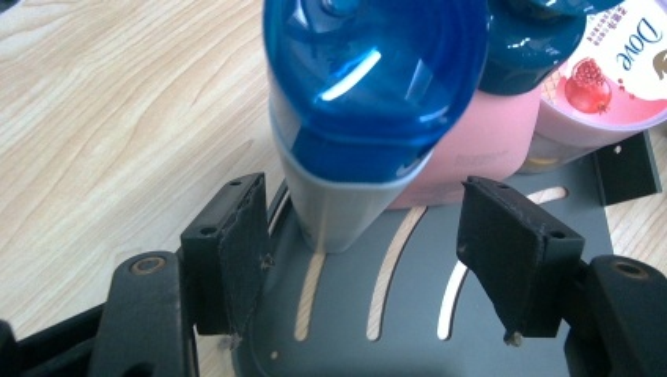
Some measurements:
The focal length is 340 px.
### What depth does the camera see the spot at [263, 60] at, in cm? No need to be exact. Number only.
24

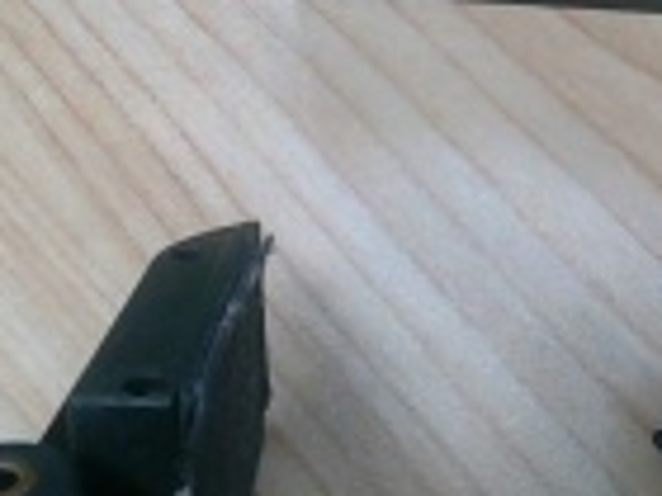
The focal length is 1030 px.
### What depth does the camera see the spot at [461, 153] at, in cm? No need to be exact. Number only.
13

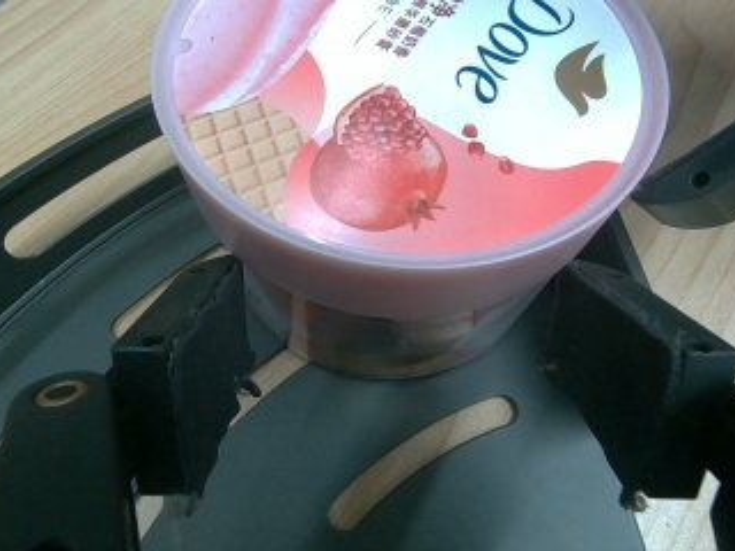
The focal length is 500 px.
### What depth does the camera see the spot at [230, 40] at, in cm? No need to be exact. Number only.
9

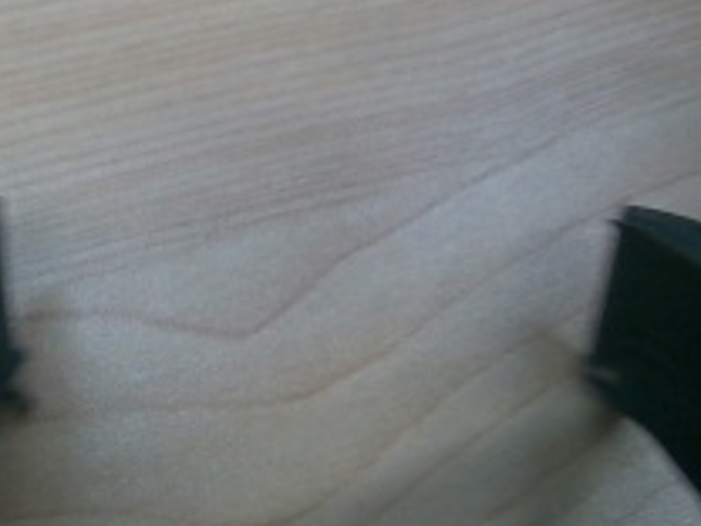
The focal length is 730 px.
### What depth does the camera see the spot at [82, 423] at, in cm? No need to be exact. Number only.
9

